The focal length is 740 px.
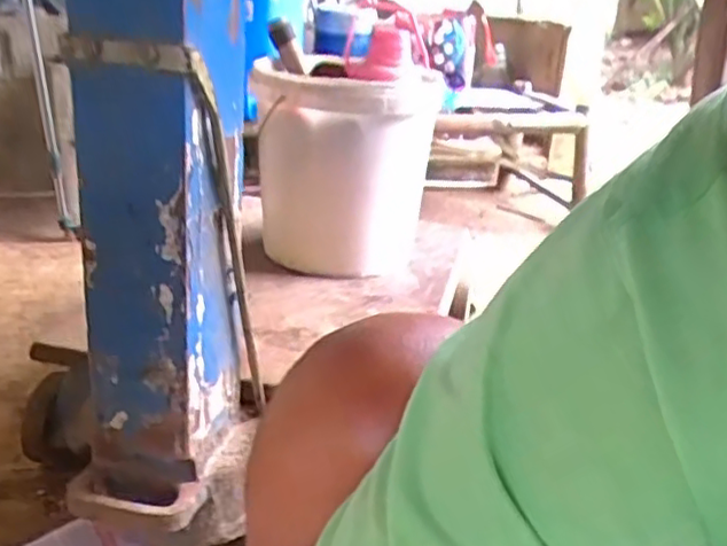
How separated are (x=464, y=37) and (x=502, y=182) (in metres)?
0.607

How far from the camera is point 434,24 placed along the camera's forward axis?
7.822 feet

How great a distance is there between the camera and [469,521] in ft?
0.773

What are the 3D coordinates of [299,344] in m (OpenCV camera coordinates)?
(-0.083, 0.093, 0.960)

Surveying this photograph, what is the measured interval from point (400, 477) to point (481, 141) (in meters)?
2.735

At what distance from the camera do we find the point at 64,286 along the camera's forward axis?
154.8 centimetres

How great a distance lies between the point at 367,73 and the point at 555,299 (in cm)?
95.8

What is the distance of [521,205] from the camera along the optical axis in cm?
275.5

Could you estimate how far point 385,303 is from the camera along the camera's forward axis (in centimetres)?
111.0

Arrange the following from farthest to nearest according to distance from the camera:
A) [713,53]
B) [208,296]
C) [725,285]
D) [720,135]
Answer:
1. [713,53]
2. [208,296]
3. [720,135]
4. [725,285]

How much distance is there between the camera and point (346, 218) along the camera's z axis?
3.870 feet

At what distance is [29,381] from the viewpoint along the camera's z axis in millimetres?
1221

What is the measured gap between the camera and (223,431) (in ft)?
2.622

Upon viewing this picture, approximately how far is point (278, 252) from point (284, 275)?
0.050 metres

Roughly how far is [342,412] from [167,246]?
0.350 meters

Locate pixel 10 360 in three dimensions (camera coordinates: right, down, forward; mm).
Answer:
(-625, 155, 1310)

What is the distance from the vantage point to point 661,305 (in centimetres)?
19.7

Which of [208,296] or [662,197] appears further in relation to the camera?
[208,296]

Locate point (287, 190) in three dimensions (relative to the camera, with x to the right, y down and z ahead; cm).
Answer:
(-12.2, -13.1, 118.5)

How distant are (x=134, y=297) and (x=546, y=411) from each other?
1.795ft

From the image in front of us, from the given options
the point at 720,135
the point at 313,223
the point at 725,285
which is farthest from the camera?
the point at 313,223

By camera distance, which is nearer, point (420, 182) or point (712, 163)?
point (712, 163)

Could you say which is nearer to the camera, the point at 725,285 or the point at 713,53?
the point at 725,285
